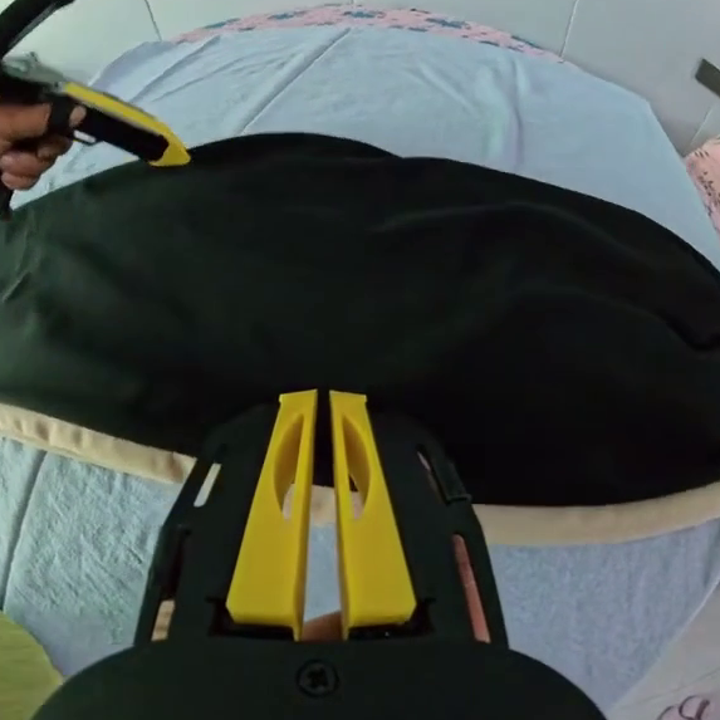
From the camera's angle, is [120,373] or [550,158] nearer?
[120,373]

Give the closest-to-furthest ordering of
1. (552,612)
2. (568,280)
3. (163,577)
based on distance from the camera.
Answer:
1. (163,577)
2. (552,612)
3. (568,280)

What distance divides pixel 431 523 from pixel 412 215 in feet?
0.617

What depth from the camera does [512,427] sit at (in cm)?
15.6

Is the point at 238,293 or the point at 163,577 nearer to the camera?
the point at 163,577

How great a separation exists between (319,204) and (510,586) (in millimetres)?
245

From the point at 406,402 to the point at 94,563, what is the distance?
7.78 inches

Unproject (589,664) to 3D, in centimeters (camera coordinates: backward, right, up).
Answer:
(-11.6, 12.8, -14.9)

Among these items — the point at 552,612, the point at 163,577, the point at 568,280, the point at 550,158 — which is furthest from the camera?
the point at 550,158

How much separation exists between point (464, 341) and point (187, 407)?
14.7cm

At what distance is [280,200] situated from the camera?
0.225 metres

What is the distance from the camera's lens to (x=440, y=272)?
194mm

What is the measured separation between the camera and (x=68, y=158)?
0.321 m

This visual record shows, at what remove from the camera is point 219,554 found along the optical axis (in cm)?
6.1

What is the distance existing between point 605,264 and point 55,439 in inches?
13.81

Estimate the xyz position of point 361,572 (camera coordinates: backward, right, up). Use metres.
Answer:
(-0.061, 0.001, -0.042)

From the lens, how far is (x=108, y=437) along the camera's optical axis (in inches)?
6.24

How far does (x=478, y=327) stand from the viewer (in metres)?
0.179

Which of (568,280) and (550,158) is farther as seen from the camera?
(550,158)

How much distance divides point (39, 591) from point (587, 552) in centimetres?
32.3

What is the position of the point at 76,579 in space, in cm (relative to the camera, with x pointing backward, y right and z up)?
(-13.4, -16.5, -12.4)

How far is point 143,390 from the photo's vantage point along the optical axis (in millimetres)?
172

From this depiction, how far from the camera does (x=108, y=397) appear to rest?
0.170m
